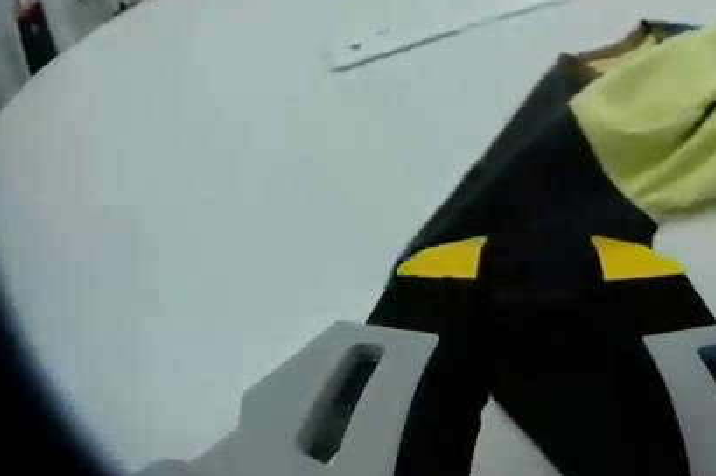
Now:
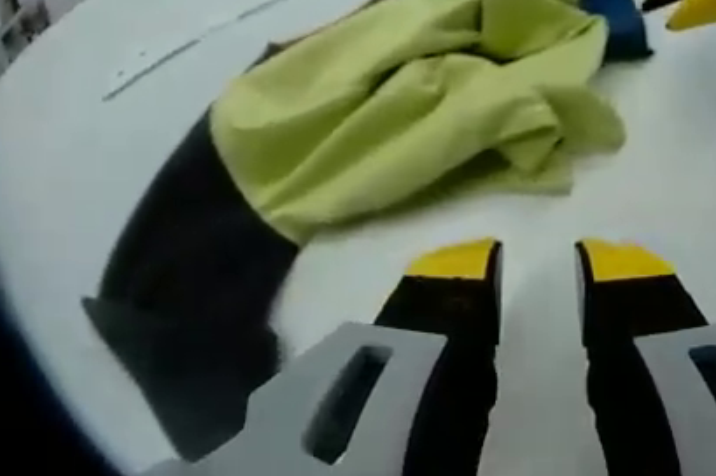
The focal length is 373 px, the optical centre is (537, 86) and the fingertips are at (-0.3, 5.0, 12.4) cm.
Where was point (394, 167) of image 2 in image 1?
out of view
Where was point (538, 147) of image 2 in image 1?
out of view
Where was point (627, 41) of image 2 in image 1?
out of view
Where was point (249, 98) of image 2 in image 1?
[610, 108]
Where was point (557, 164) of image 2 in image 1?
out of view
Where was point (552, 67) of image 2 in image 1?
out of view
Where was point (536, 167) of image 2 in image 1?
out of view
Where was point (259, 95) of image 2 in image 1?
[613, 105]
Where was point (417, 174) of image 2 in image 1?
out of view
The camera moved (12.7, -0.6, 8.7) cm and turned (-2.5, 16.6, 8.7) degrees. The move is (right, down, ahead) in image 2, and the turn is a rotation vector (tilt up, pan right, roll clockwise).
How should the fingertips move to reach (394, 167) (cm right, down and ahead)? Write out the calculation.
In image 1: out of view, so can't triangulate
Estimated depth ≈ 15.3 cm
Right of the camera ≈ -6.3 cm
Down from the camera ≈ 3.6 cm
Offset = (right, down, depth) - fingertips = (-6.3, 3.6, 15.3) - (-0.3, 5.0, 12.4) = (-6.0, -1.4, 2.9) cm
Between the fingers? no
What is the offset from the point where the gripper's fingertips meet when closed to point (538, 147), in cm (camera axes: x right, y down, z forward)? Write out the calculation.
In image 1: out of view, so can't triangulate
Estimated depth ≈ 17.3 cm
Right of the camera = (x - centre x) · depth / focal length = (538 - 537) · 17.3 / 373 = 0.0 cm
Down from the camera = (y - centre y) · depth / focal length = (147 - 86) · 17.3 / 373 = 2.8 cm
Offset = (right, down, depth) - fingertips = (0.0, 2.8, 17.3) - (-0.3, 5.0, 12.4) = (0.3, -2.2, 4.9) cm
Between the fingers? no
